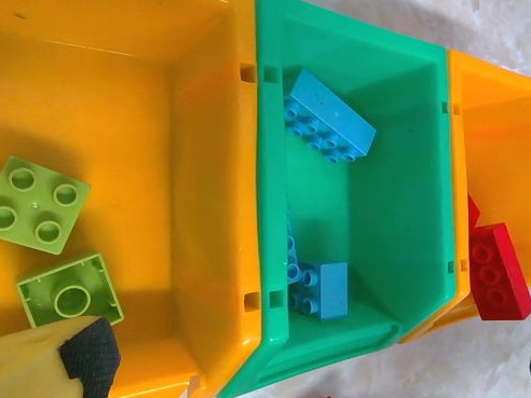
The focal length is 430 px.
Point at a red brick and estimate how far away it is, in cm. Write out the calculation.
Location: (500, 271)
Edge pixels: (477, 227), (510, 319)
Size in the image = √((510 − 477)² + (319 − 227)²) = 98 px
Actual size ≈ 6.6 cm
Depth = focal length × actual size / size in the image = 430 × 6.6 / 98 = 29.0 cm
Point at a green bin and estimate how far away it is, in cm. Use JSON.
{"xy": [412, 205], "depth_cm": 24.8}
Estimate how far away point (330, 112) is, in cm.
24.5
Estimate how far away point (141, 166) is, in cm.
21.2
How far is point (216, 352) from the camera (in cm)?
17.6
